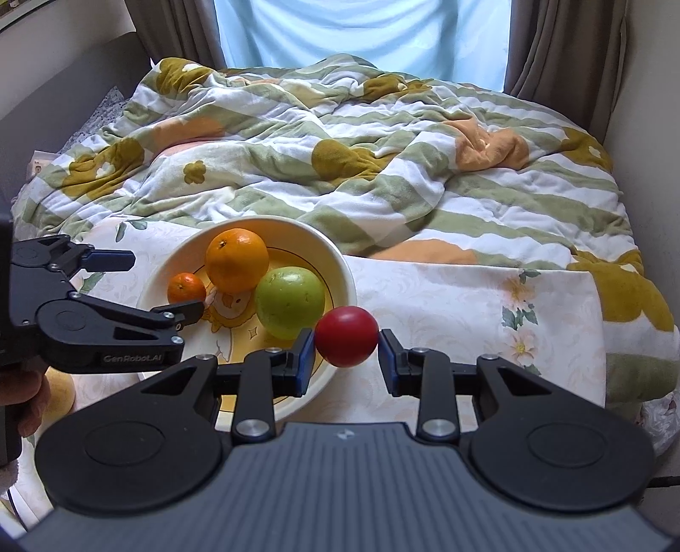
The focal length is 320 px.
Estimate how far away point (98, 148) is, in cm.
77.0
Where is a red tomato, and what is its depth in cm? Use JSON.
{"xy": [345, 334], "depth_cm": 13.1}
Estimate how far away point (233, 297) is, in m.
0.270
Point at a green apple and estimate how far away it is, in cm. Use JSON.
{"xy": [289, 296], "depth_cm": 21.4}
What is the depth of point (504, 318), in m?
0.243
